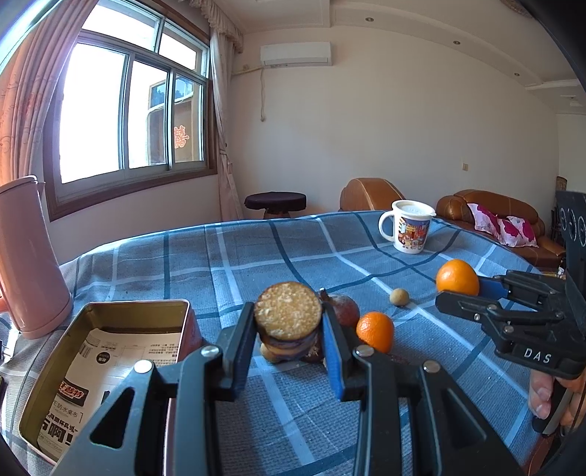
- Which sits in front relative to the camera, point (345, 291) or the mug @ (410, 231)?
= point (345, 291)
- Which one is more distant from the lens: the counter @ (257, 250) or point (387, 105)?
= point (387, 105)
- point (307, 131) or point (125, 201) nearer to camera
= point (125, 201)
- am i right that point (227, 279) is further from camera than point (240, 94)
= No.
- distance from point (428, 184) to point (227, 279), in m? Number only.
= 2.671
